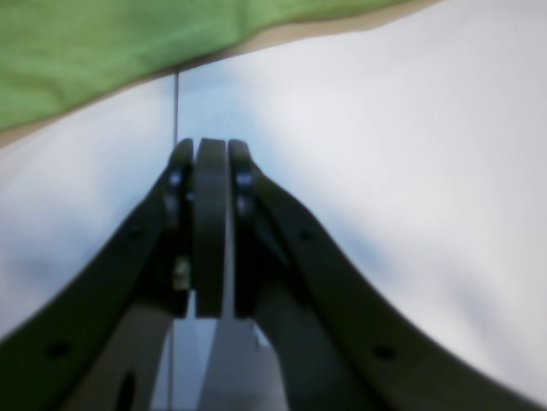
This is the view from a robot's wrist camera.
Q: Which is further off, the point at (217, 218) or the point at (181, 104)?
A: The point at (181, 104)
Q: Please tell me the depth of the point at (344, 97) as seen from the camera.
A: 0.163 m
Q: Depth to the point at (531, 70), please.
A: 0.157 m
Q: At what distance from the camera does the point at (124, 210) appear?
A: 0.171 m
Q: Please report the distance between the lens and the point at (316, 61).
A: 0.164 m
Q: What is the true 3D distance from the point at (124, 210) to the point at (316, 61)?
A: 0.101 m
